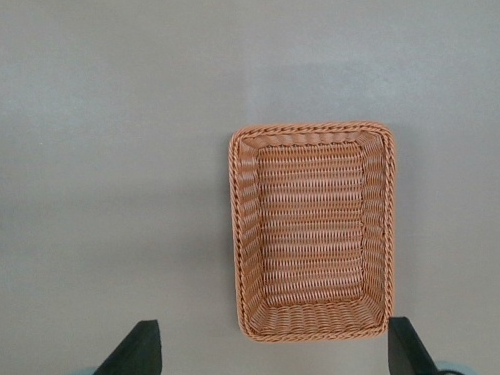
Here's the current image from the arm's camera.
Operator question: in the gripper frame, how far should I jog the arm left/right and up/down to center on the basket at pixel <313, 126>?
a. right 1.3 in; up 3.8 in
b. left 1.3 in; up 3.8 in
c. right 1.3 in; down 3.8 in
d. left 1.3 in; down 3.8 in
a.
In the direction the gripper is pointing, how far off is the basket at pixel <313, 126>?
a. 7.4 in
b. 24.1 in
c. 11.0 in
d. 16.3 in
d.
